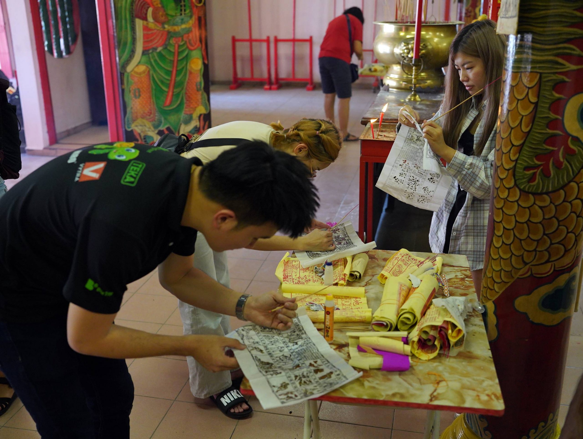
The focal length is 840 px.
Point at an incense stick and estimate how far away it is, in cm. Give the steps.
Location: (467, 98)
Edge pixels: (433, 121), (501, 76)
Apparent size = √((501 − 433)² + (121 − 76)²) = 82 px
Physical size ≈ 30.9 cm
Distance = focal length × physical size / apparent size = 840 × 30.9 / 82 = 316.5 cm
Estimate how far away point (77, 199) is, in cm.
222.6
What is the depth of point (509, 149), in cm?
255.1
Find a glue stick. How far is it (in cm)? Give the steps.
Location: (329, 318)
Edge pixels: (329, 294), (329, 342)
Apparent size = 342 − 294 = 48 px
Physical size ≈ 14.7 cm
Distance = focal length × physical size / apparent size = 840 × 14.7 / 48 = 257.2 cm
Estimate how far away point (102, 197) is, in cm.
220.1
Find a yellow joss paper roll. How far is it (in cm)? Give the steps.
Location: (325, 291)
Edge pixels: (281, 287), (364, 292)
Apparent size = √((364 − 281)² + (292 − 287)²) = 83 px
Physical size ≈ 27.8 cm
Distance = focal length × physical size / apparent size = 840 × 27.8 / 83 = 281.3 cm
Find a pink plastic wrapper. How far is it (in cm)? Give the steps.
Location: (392, 360)
Edge pixels: (358, 348), (409, 366)
Apparent size = √((409 − 358)² + (366 − 348)²) = 54 px
Physical size ≈ 15.9 cm
Distance = focal length × physical size / apparent size = 840 × 15.9 / 54 = 247.3 cm
